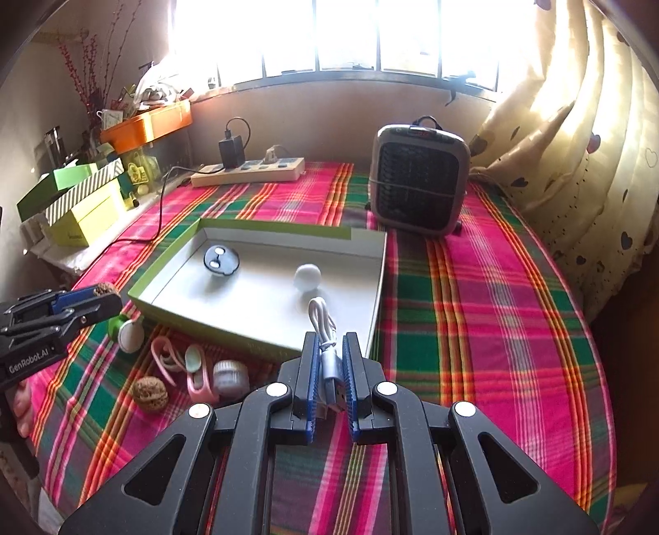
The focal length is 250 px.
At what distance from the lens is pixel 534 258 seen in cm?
27.2

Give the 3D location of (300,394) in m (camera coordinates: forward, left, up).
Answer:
(0.073, 0.008, -0.037)

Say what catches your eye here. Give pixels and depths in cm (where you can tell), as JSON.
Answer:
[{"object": "charger", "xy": [232, 152], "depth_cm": 45.4}, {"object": "curtain", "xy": [577, 165]}, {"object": "small white jar", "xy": [231, 375], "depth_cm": 15.8}, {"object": "white USB cable", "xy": [325, 329]}, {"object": "grey fan heater", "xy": [420, 187], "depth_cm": 26.4}, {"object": "green-and-white spool", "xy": [126, 331], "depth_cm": 18.0}]

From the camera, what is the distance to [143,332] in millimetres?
201

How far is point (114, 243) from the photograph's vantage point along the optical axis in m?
0.340

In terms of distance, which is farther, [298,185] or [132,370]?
[298,185]

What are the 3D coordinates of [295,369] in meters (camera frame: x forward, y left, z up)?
(0.091, 0.012, -0.035)

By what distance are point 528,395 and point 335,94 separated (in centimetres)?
62.2

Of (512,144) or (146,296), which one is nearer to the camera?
(146,296)

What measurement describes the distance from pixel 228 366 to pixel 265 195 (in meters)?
0.325

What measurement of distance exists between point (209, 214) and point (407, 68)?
1.691ft

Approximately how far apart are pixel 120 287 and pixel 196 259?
12.9cm

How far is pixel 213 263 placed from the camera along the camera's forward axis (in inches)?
9.94

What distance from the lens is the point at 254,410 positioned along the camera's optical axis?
65 millimetres

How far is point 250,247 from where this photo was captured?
30.1 cm

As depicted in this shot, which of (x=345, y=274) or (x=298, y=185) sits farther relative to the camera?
(x=298, y=185)

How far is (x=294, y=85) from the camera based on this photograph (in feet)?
1.536

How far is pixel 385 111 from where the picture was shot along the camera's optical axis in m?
0.465
